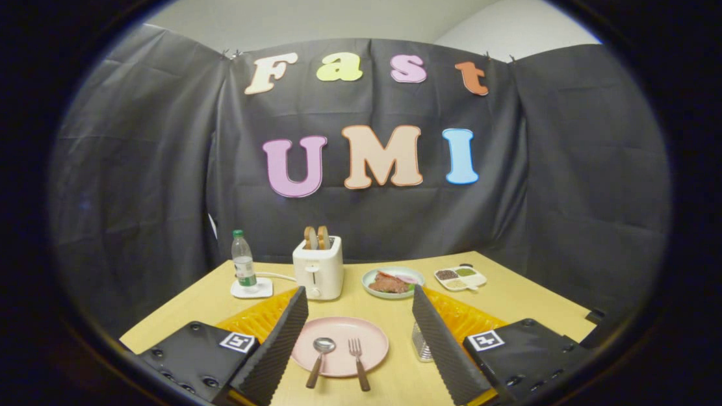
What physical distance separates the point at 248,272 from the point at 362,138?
75.7 centimetres

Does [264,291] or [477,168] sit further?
[477,168]

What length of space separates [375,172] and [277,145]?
47.8 centimetres

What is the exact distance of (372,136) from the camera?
0.911m

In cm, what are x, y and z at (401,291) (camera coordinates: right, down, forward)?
(11.4, 28.5, 54.4)

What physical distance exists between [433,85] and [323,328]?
1.231 meters

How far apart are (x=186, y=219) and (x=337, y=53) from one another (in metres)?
1.244

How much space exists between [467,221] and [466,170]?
28.4 centimetres

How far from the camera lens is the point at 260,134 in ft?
2.910

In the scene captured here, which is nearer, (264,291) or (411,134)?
(264,291)

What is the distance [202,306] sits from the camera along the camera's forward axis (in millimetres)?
418

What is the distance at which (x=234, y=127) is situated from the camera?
2.839 feet

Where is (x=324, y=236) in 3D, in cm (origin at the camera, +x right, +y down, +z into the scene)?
(-11.0, 11.7, 62.8)

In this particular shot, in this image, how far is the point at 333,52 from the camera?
0.866 metres

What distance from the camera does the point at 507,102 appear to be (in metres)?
0.867

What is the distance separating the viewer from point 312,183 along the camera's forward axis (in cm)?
91.9

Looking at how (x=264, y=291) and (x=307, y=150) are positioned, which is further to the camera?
(x=307, y=150)

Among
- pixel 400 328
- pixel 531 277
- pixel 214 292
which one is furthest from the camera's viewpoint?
pixel 531 277

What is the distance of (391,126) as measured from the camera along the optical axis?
91.1 cm

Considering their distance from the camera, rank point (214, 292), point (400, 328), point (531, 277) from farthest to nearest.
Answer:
point (531, 277) > point (214, 292) > point (400, 328)

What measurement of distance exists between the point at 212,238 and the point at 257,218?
30.9cm

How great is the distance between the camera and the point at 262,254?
36.33 inches

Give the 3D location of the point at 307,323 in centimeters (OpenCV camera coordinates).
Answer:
(-12.4, 31.3, 39.7)
